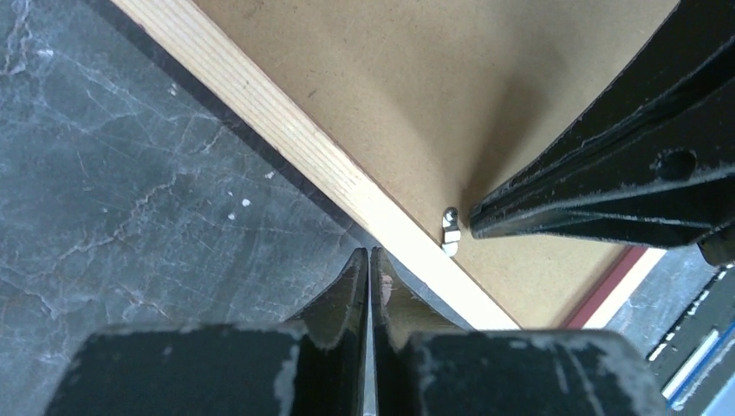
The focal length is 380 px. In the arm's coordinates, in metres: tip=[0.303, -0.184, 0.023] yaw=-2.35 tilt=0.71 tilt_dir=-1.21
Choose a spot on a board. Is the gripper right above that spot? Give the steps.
Board: at (409, 95)
Spot straight below the gripper: (356, 244)
Offset right in the picture ~ 0.018 m
Offset up in the picture ~ 0.061 m
Picture right, in the arm's axes = (cos(yaw), sin(yaw)) = (cos(-2.35), sin(-2.35)) = (-0.703, -0.711)
Picture up, in the arm's axes = (-sin(yaw), cos(yaw)) = (0.711, -0.703)
Move = offset right * picture right + offset up * picture up = 0.018 * (-0.703, -0.711) + 0.061 * (0.711, -0.703) = (0.031, -0.056) m
Goal = tip + move = (0.303, -0.184) + (0.031, -0.056) = (0.334, -0.240) m
Distance to move = sqrt(0.031**2 + (-0.056)**2) = 0.064 m
Lined up (within 0.02 m)? 0.064 >= 0.02, so no
